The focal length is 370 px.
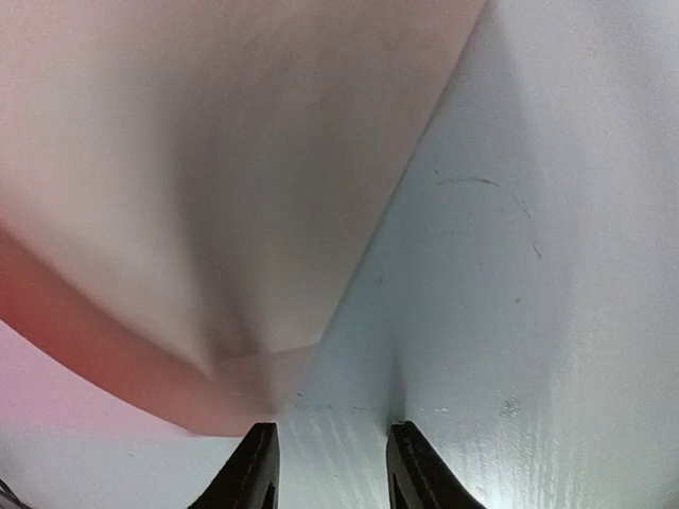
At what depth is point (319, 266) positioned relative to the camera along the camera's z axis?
0.291 feet

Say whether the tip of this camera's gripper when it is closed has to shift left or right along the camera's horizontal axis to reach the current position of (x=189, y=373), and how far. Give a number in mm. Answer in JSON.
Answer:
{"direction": "left", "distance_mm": 48}

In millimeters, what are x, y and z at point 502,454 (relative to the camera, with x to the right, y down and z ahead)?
(52, 61, 92)

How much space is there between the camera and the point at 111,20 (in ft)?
0.272

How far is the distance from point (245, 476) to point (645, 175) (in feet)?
0.380

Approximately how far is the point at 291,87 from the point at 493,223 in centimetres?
5.6

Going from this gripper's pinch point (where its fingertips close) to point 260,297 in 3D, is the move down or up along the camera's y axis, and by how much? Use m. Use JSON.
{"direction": "up", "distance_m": 0.040}

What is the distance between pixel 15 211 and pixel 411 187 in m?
0.150

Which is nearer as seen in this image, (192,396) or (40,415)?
(192,396)

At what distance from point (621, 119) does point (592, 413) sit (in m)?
0.082

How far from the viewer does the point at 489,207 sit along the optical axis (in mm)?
77

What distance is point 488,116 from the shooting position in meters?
0.072

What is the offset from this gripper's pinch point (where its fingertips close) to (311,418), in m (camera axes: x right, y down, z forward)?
(-0.008, -0.003, 0.007)

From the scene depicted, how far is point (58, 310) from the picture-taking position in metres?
0.116

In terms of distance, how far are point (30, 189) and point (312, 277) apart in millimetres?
115

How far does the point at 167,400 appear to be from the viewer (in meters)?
0.113

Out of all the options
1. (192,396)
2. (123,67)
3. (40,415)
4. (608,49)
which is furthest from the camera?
(40,415)

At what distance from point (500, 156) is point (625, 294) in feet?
0.166

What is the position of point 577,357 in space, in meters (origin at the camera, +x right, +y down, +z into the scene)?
(0.066, 0.028, 0.080)

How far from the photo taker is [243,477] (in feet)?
0.212

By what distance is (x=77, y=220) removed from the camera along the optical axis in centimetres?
10.2

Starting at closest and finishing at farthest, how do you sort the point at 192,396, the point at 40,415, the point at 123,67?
the point at 123,67 → the point at 192,396 → the point at 40,415

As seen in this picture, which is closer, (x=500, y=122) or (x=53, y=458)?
(x=500, y=122)

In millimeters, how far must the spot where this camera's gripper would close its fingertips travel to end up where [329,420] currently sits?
7

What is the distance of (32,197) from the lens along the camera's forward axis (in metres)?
0.105

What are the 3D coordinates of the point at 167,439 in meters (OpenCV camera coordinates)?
(-0.064, 0.071, 0.119)

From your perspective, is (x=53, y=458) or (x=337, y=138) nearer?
(x=337, y=138)
